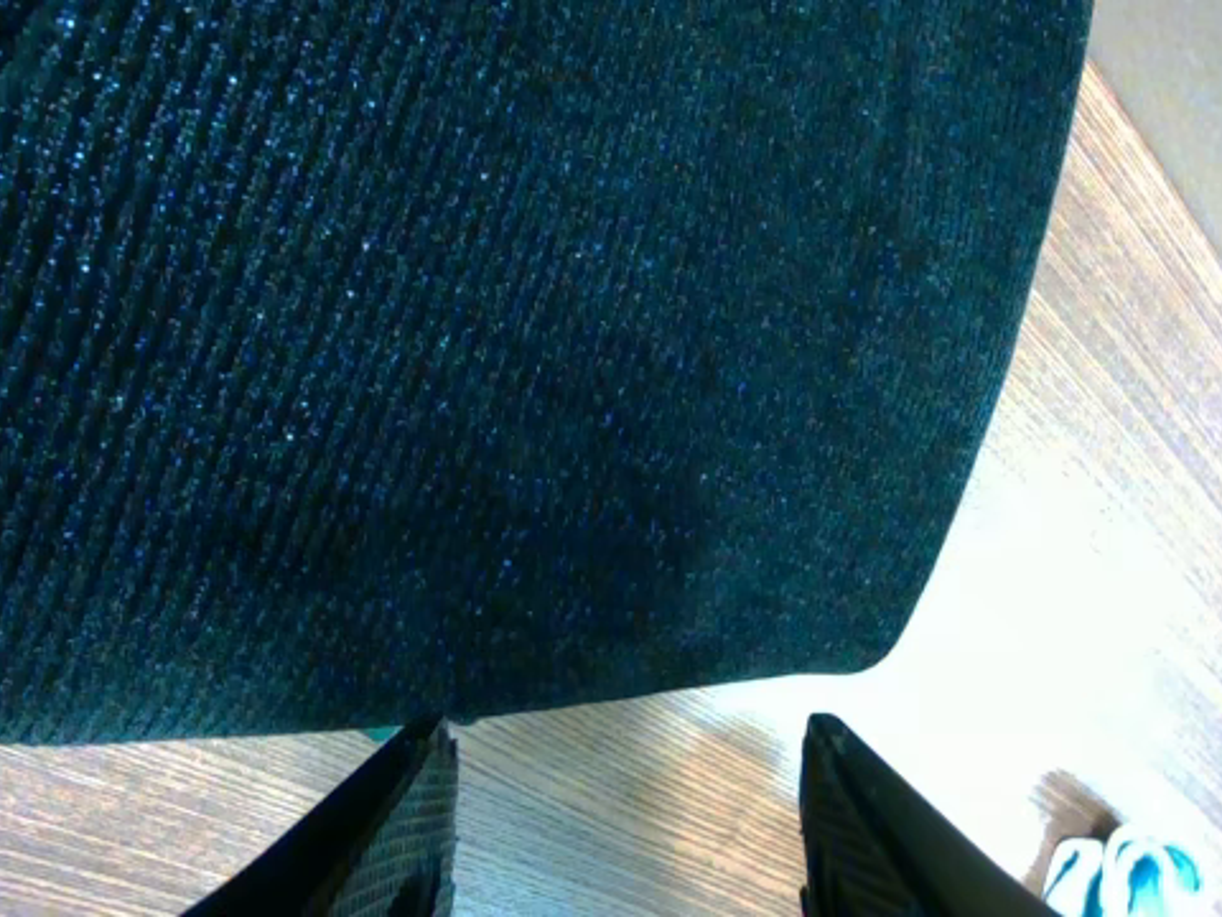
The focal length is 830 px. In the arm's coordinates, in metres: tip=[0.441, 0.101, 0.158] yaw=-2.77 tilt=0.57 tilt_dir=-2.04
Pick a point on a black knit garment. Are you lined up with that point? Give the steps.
Black knit garment: pixel (416, 345)
Where the gripper would land: (521, 655)
Offset right in the image: about -0.019 m
Offset up in the image: about 0.047 m
Image right, in the arm's axes = (cos(yaw), sin(yaw)) = (cos(-2.77), sin(-2.77)) = (-0.932, -0.363)
Image up, in the arm's axes = (-sin(yaw), cos(yaw)) = (0.363, -0.932)
Move = offset right * image right + offset up * image up = -0.019 * (-0.932, -0.363) + 0.047 * (0.363, -0.932) = (0.035, -0.037) m
New position = tip + move = (0.441, 0.101) + (0.035, -0.037) = (0.476, 0.064) m
Length of the move = sqrt(0.035^2 + (-0.037)^2) = 0.051 m
Lined up (within 0.02 m)? 0.051 >= 0.02, so no
